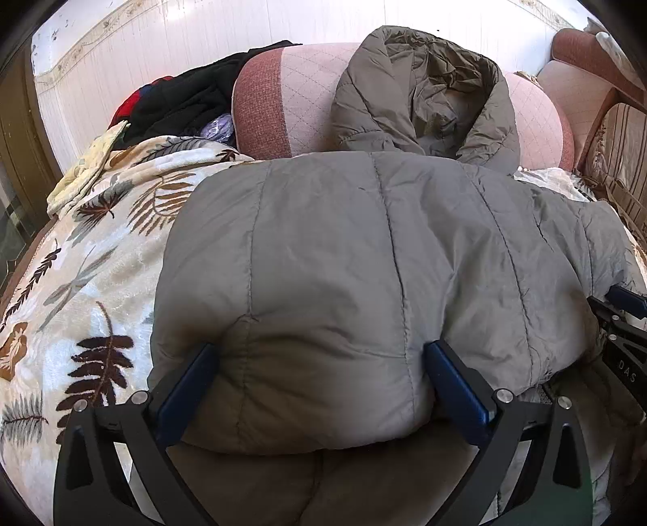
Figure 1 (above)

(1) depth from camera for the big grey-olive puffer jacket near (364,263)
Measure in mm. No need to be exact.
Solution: 110
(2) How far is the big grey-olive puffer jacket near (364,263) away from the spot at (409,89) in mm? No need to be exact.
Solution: 324
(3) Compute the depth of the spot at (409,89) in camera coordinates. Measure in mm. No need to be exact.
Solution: 273
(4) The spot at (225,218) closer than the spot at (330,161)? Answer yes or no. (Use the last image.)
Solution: Yes
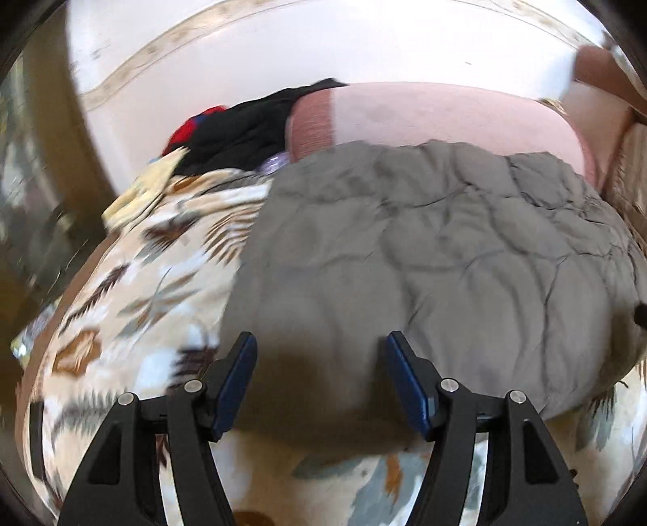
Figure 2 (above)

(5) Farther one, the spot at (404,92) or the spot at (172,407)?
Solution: spot at (404,92)
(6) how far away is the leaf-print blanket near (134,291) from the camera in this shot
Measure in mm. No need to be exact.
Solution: 343
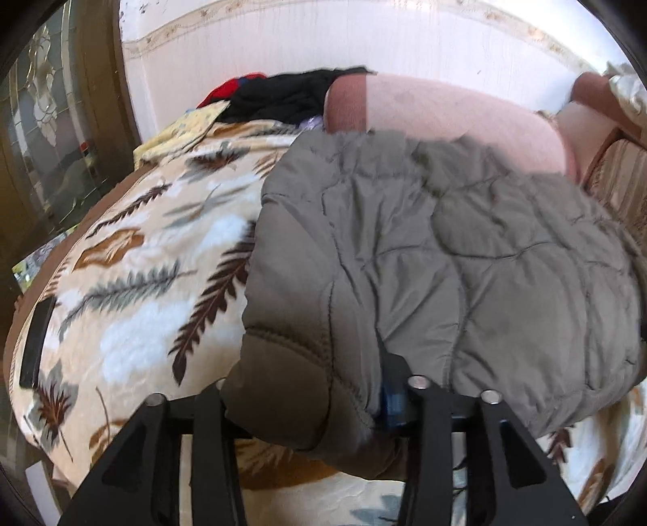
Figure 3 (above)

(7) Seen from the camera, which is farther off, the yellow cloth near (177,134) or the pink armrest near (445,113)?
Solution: yellow cloth
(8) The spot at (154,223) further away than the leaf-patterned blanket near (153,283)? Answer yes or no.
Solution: Yes
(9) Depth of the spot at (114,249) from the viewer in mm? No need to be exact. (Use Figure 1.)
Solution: 233
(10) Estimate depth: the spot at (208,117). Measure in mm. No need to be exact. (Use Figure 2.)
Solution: 564
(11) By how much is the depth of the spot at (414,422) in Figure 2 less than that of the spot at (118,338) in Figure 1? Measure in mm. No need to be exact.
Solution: 78
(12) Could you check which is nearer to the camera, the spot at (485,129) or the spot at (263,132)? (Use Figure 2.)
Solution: spot at (485,129)
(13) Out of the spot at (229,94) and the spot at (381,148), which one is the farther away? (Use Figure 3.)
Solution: spot at (229,94)
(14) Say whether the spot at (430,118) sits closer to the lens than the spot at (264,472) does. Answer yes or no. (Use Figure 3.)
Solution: No
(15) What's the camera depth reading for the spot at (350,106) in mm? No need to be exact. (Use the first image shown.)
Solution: 232
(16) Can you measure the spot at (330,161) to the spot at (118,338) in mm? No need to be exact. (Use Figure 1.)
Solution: 212
